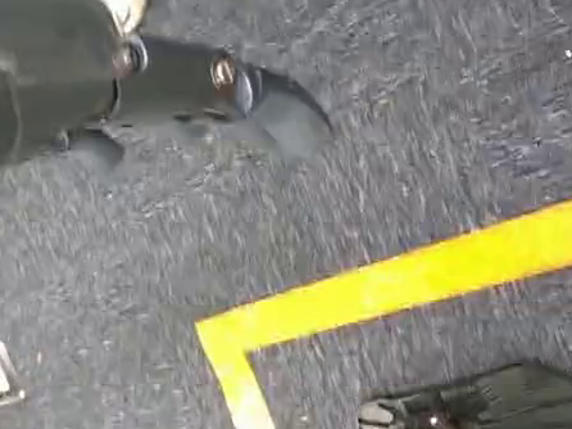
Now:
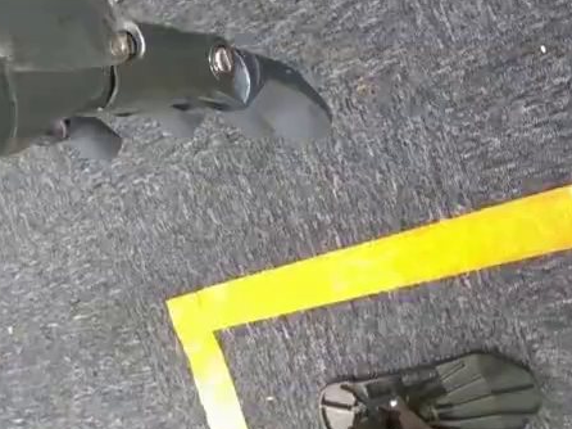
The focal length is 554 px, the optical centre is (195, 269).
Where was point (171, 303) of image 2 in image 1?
[200, 325]
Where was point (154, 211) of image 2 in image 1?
[179, 234]
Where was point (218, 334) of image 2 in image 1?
[249, 355]
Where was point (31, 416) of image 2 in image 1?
out of view
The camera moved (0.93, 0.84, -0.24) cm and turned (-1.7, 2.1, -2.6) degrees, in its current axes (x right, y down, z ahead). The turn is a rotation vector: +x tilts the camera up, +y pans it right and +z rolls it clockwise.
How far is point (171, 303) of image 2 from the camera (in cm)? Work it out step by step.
Same point in image 1: (200, 325)
Lens distortion: small
With the camera's turn undone = (200, 325) rotated by (1.7, -2.1, 2.6) degrees = (178, 308)
Parallax in x = 178 - 171 = 7 px, too small to triangulate
Estimated depth ≈ 78.5 cm
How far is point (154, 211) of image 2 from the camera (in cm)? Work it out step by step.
Same point in image 1: (179, 234)
Lens distortion: small
With the camera's turn undone = (179, 234) rotated by (1.7, -2.1, 2.6) degrees = (161, 216)
Parallax in x = 161 - 154 = 7 px, too small to triangulate
Estimated depth ≈ 76.9 cm
